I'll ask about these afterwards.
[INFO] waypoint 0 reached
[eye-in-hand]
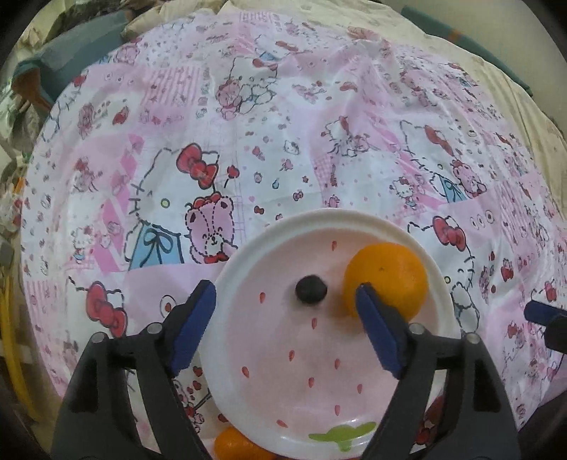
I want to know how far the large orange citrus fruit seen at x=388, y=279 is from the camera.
Around 12.4 cm.
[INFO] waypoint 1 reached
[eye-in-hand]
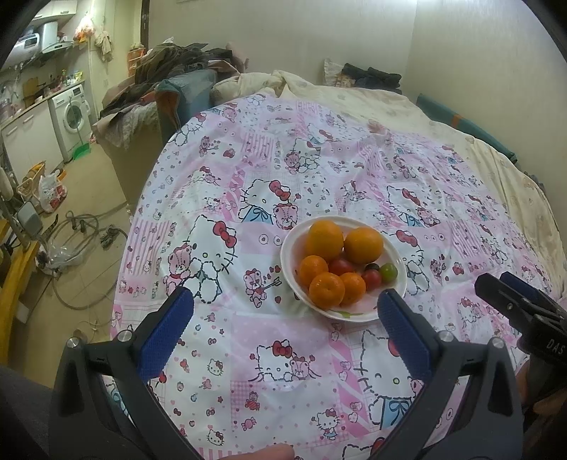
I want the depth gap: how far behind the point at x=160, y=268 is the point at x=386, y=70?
Around 103.7 cm.
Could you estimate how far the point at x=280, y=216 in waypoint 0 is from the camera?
Around 17.9 cm.
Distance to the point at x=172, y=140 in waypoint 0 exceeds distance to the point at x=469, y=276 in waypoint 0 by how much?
Around 5.0 cm.
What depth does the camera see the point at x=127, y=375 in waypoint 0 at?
Around 10.2 cm.
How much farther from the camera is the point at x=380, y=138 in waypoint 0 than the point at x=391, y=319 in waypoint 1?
15.3 cm.
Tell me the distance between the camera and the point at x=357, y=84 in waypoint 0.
Around 25.7 cm.
